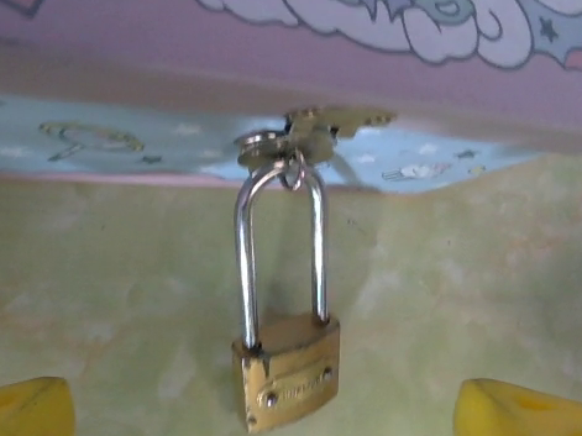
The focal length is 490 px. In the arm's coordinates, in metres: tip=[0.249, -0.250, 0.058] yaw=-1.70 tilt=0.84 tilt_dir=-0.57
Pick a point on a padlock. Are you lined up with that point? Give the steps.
Padlock: pixel (284, 376)
Where the gripper would land, going straight down: (193, 360)
Offset right in the image ~ 0.018 m
Offset up in the image ~ -0.003 m
Image right, in the arm's axes = (cos(yaw), sin(yaw)) = (cos(-1.70), sin(-1.70)) = (-0.129, -0.992)
Image up, in the arm's axes = (-sin(yaw), cos(yaw)) = (0.992, -0.129)
Move = offset right * image right + offset up * image up = 0.018 * (-0.129, -0.992) + (-0.003) * (0.992, -0.129) = (-0.005, -0.017) m
Goal = tip + move = (0.249, -0.250) + (-0.005, -0.017) = (0.244, -0.267) m
Length of the move = sqrt((-0.005)**2 + (-0.017)**2) = 0.018 m
Lined up (within 0.02 m)? 0.018 < 0.02, so yes
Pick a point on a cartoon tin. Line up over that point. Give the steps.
Cartoon tin: pixel (234, 48)
Where the gripper would land, going straight down: (193, 360)
Offset right in the image ~ -0.020 m, after correcting for the viewing angle (in raw pixels, the point is right of the landing spot)
Offset up in the image ~ 0.048 m
Image right, in the arm's axes = (cos(yaw), sin(yaw)) = (cos(-1.70), sin(-1.70)) = (-0.129, -0.992)
Image up, in the arm's axes = (-sin(yaw), cos(yaw)) = (0.992, -0.129)
Move = offset right * image right + offset up * image up = -0.020 * (-0.129, -0.992) + 0.048 * (0.992, -0.129) = (0.050, 0.014) m
Goal = tip + move = (0.249, -0.250) + (0.050, 0.014) = (0.299, -0.236) m
Length of the move = sqrt(0.050**2 + 0.014**2) = 0.052 m
Lined up already (within 0.02 m)? 0.052 >= 0.02, so no
